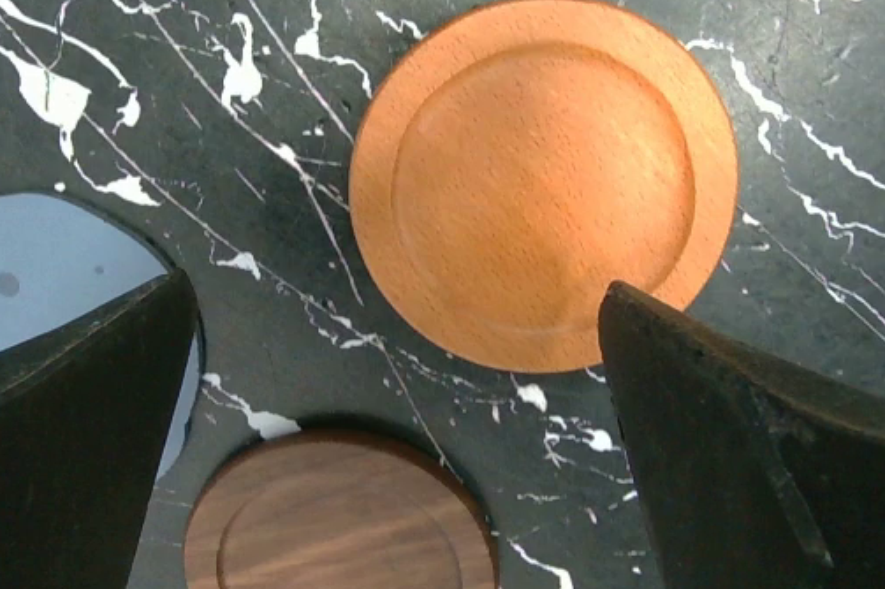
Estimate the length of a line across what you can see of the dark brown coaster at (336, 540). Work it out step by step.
Actual span ≈ 8.3 cm
Opposite edges: (187, 527), (486, 527)
Span in the image = 486 - 187 = 299 px
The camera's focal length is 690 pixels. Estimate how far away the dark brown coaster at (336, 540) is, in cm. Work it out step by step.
Depth = focal length · actual span / span in the image = 690 · 8.3 / 299 = 19.2 cm
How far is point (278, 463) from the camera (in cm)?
18.5
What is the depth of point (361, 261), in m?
0.175
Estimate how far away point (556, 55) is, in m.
0.152
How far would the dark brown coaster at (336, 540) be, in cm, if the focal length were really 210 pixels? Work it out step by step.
Depth = focal length · actual span / span in the image = 210 · 8.3 / 299 = 5.8 cm
